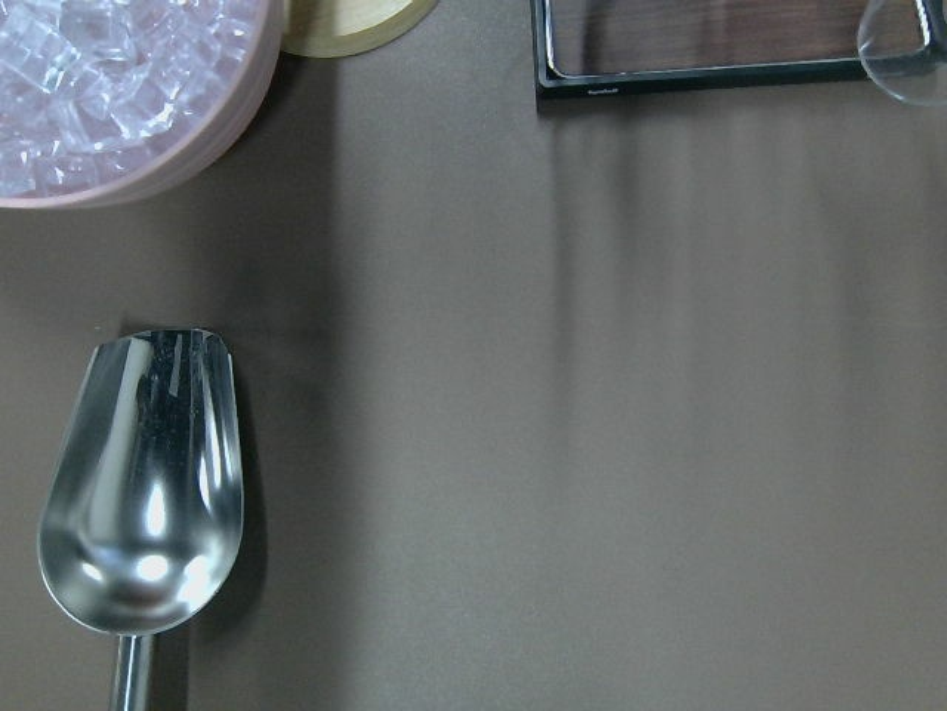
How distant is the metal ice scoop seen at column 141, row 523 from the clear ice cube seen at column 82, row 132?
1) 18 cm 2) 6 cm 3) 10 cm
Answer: 1
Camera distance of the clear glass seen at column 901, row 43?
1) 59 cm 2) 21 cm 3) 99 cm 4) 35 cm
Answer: 4
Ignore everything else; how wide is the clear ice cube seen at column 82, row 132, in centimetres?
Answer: 3 cm
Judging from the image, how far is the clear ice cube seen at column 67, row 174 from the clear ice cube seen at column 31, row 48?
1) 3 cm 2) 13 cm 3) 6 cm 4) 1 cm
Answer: 3
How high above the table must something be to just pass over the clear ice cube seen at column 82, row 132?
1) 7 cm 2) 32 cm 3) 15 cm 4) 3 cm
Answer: 1
